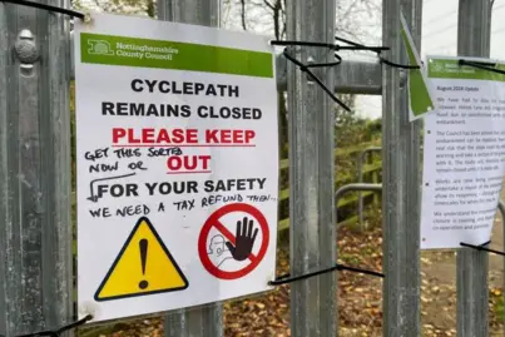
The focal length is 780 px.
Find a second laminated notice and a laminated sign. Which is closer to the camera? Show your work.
Second laminated notice: at (466, 149), depth ≈ 110.9 cm
Laminated sign: at (173, 164), depth ≈ 88.6 cm
Depths: 88.6 < 110.9
Answer: laminated sign
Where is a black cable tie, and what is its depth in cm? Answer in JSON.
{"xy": [330, 45], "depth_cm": 97.7}
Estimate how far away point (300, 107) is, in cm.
96.9
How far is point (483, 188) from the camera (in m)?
1.13
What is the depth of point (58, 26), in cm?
84.3
